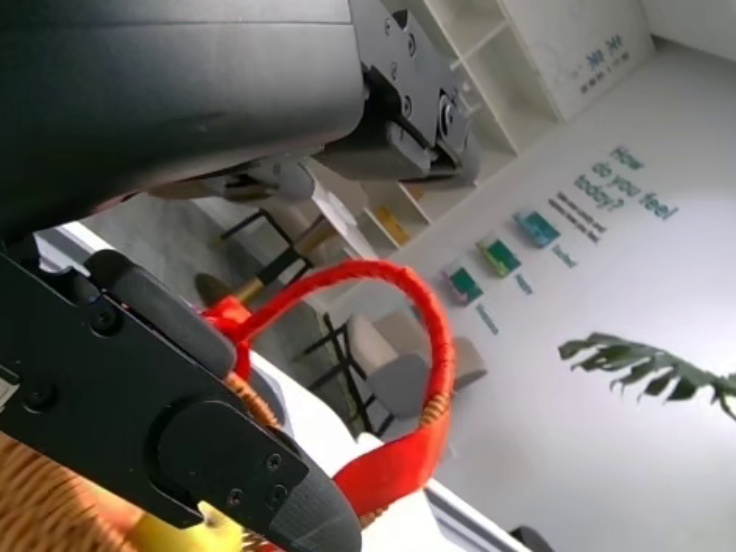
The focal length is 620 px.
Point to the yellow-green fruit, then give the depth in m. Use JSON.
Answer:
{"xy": [191, 551], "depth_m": 0.272}

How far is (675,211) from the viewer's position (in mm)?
3192

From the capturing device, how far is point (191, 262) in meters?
2.770

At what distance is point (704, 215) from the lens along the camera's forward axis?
10.096 feet

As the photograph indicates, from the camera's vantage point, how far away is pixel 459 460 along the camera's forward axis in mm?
3076

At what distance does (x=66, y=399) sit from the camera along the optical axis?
0.081 meters

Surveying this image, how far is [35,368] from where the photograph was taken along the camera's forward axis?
0.078 meters

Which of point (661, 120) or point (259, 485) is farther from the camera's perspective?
point (661, 120)

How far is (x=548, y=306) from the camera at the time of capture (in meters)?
3.322

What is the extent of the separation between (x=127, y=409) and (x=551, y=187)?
392.4 cm

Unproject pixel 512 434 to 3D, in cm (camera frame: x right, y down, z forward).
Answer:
(69.9, 77.0, 298.9)

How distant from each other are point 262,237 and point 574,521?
2303mm

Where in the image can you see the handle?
(438, 360)

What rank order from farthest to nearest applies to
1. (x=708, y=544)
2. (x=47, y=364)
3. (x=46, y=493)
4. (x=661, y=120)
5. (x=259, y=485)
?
(x=661, y=120)
(x=708, y=544)
(x=46, y=493)
(x=259, y=485)
(x=47, y=364)

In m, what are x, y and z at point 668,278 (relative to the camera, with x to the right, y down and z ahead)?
(1.450, 0.012, 3.003)

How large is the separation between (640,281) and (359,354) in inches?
56.68

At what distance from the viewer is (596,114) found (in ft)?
12.873

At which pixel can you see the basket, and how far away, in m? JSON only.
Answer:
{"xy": [30, 544], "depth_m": 0.205}

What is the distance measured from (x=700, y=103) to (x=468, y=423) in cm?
220.0

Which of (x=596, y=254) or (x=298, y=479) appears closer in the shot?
(x=298, y=479)
